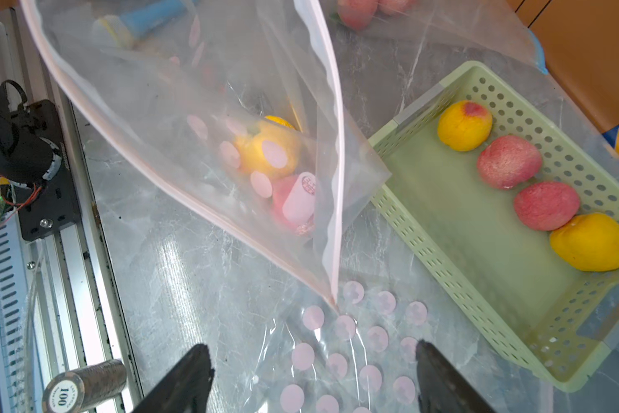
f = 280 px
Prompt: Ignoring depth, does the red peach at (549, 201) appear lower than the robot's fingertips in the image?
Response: No

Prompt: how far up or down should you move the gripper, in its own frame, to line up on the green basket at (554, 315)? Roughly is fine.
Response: Down 180 millimetres

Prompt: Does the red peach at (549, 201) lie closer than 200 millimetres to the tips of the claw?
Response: No

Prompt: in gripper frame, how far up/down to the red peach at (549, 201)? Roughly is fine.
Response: Down 66 millimetres

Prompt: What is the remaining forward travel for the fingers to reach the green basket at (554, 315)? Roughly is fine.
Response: 184 millimetres

